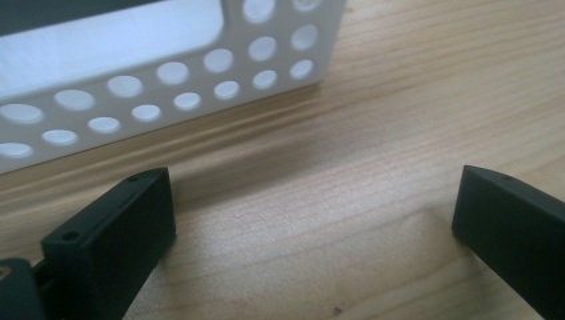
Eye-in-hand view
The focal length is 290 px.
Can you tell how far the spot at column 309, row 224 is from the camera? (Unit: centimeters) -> approx. 9.9 centimeters
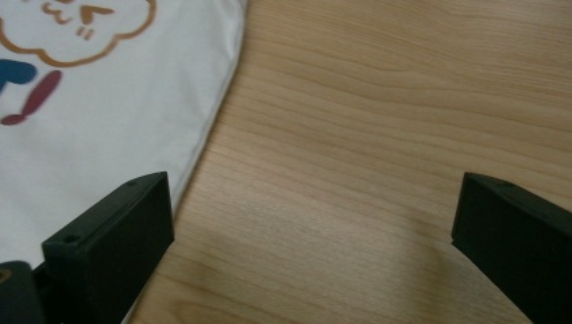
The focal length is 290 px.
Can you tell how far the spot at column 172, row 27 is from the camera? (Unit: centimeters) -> approx. 16.2 centimeters
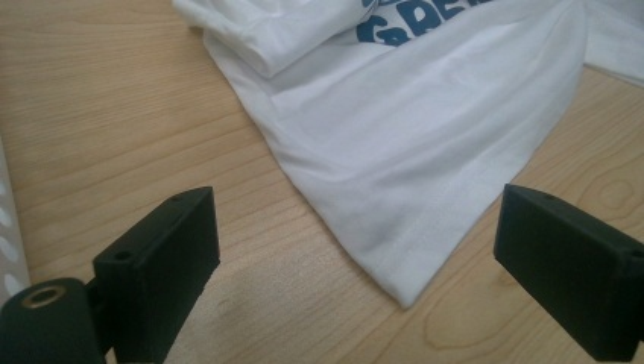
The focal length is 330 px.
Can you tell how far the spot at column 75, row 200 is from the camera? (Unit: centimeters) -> approx. 13.5 centimeters
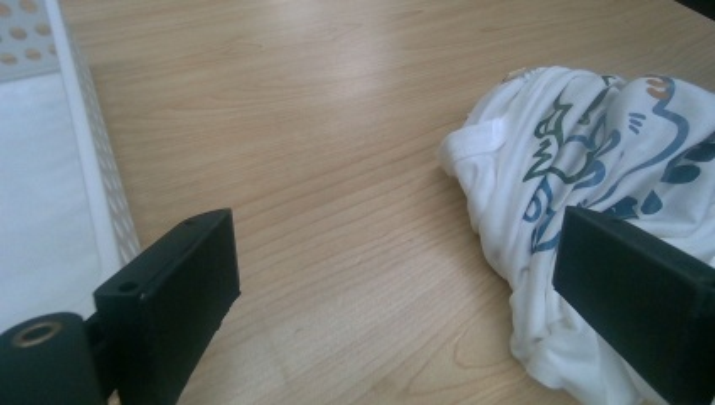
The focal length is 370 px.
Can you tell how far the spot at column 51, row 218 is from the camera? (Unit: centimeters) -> approx. 19.9 centimeters
